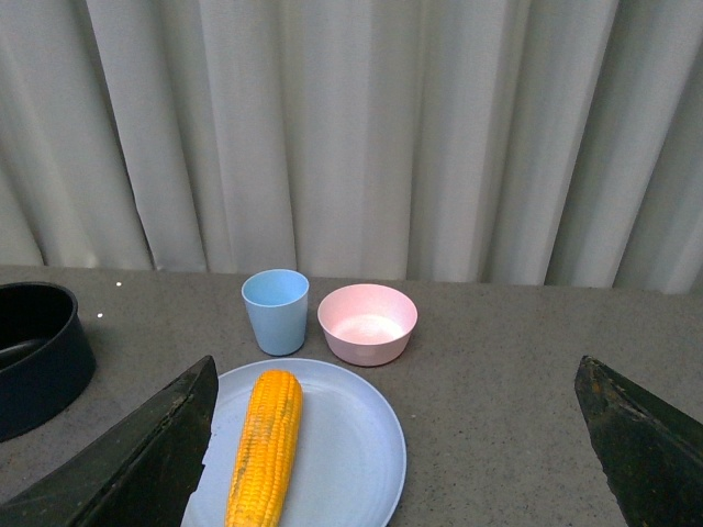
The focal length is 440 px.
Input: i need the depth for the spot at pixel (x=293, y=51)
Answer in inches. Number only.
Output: 21.1
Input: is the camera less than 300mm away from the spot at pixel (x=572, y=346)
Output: No
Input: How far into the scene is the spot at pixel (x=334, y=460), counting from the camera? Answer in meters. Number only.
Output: 0.399
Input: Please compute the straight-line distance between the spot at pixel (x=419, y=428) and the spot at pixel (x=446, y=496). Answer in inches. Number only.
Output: 2.9
